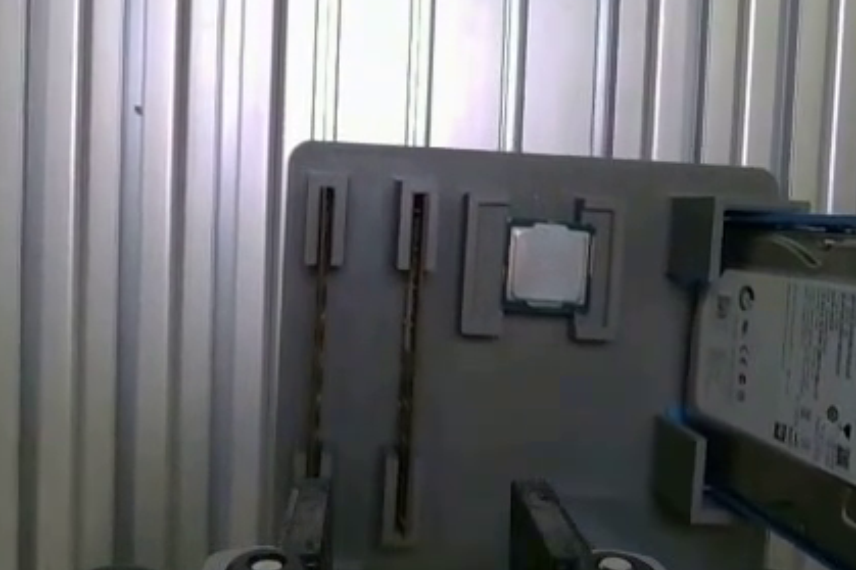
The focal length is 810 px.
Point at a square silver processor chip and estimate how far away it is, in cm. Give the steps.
Location: (548, 276)
Edge pixels: (544, 311), (552, 224)
Size in the image = sqrt((552 - 544)**2 + (311 - 224)**2) = 87 px
Physical size ~ 3.5 cm
Depth = focal length * physical size / size in the image = 810 * 3.5 / 87 = 32.6 cm
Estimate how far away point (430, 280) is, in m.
0.331
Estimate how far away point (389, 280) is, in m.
0.331
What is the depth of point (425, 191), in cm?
30.8
